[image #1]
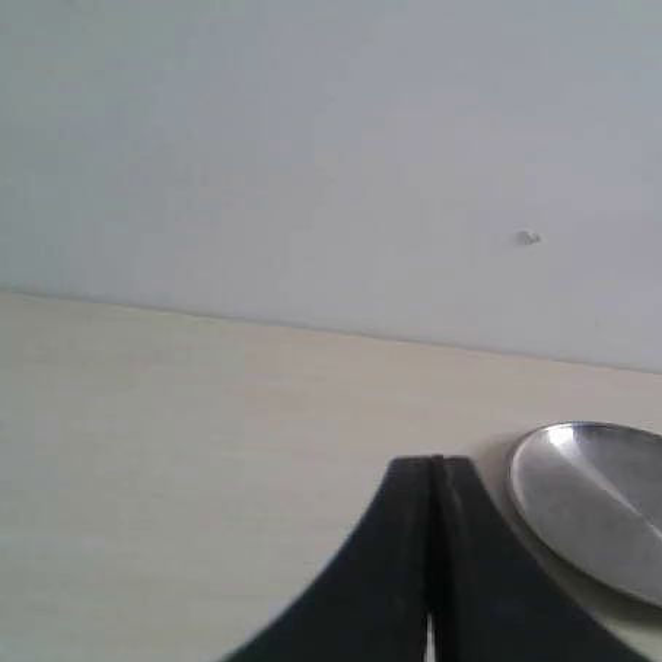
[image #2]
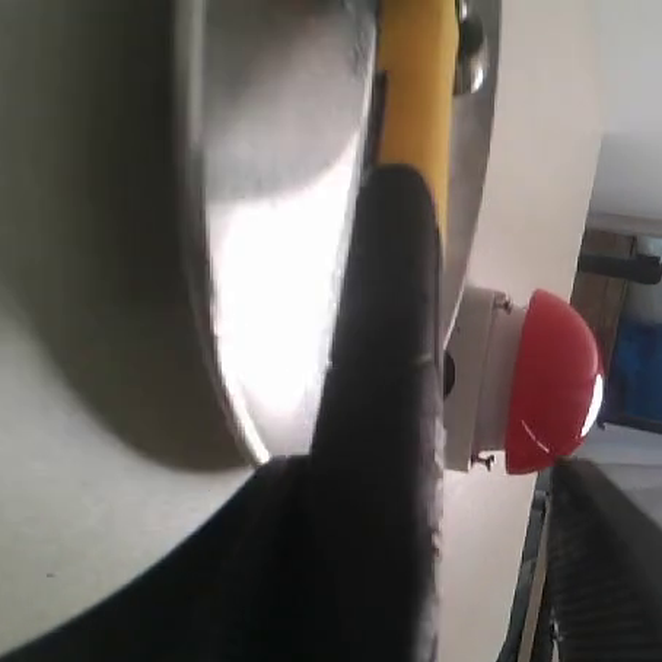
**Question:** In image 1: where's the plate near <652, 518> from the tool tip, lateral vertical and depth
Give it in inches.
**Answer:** Roughly 6 inches right, 9 inches down and 13 inches forward.

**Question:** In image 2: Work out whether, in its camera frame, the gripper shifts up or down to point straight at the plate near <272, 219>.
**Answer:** I'd say up.

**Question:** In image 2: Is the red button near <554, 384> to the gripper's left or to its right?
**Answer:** It's right for the red button near <554, 384>.

